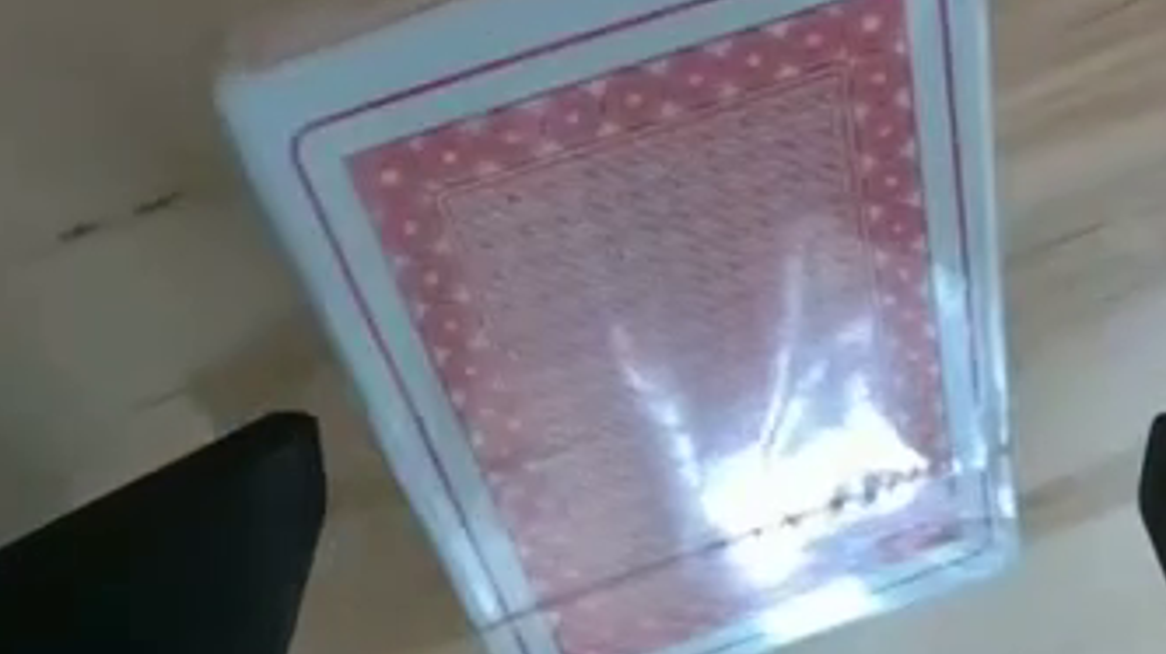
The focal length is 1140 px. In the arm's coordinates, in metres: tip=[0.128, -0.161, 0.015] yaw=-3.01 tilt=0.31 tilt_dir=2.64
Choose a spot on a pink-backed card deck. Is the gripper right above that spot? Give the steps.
Pink-backed card deck: pixel (653, 281)
Spot straight below the gripper: (666, 318)
Gap right in the image ≈ -0.002 m
Gap up in the image ≈ 0.005 m
Image right, in the arm's axes = (cos(yaw), sin(yaw)) = (cos(-3.01), sin(-3.01)) = (-0.991, -0.131)
Image up, in the arm's axes = (-sin(yaw), cos(yaw)) = (0.131, -0.991)
Move = gap right × image right + gap up × image up = -0.002 × (-0.991, -0.131) + 0.005 × (0.131, -0.991) = (0.003, -0.005) m
Goal = tip + move = (0.128, -0.161) + (0.003, -0.005) = (0.131, -0.166) m
Distance to move = √(0.003² + (-0.005)²) = 0.006 m
Lined up (within 0.02 m)? 0.006 < 0.02, so yes
